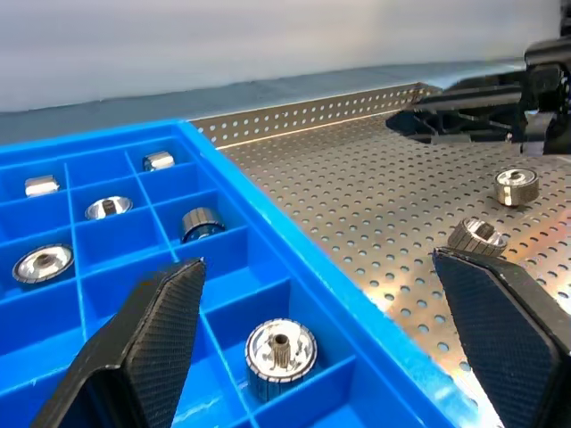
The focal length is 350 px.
Prompt: What distance is there between point x=347, y=164 and point x=287, y=289?
a) 15.7 inches
b) 6.2 inches
c) 9.9 inches
Response: c)

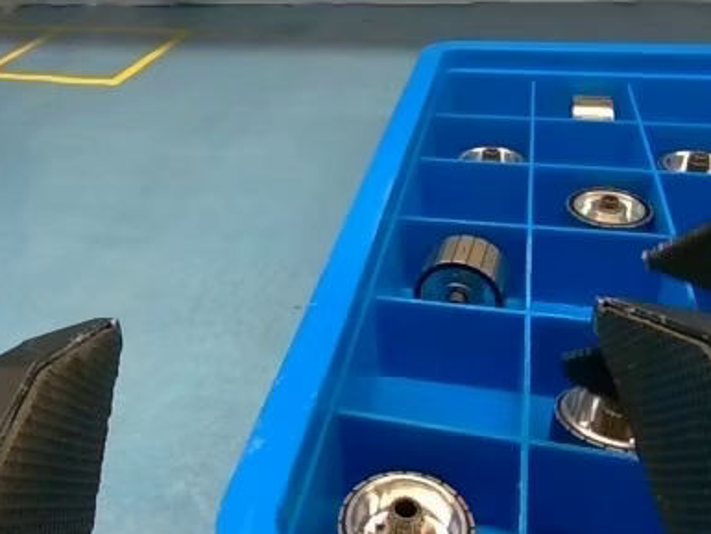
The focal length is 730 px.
Prompt: What distance is there between point x=650, y=424 and point x=159, y=52?
a) 17.1 inches
b) 25.4 inches
Response: b)

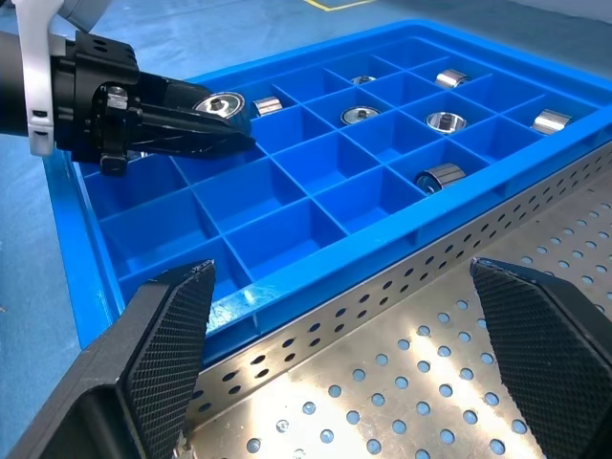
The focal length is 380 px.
Prompt: What distance is there between point x=556, y=281 and point x=526, y=338?
Response: 0.5 inches

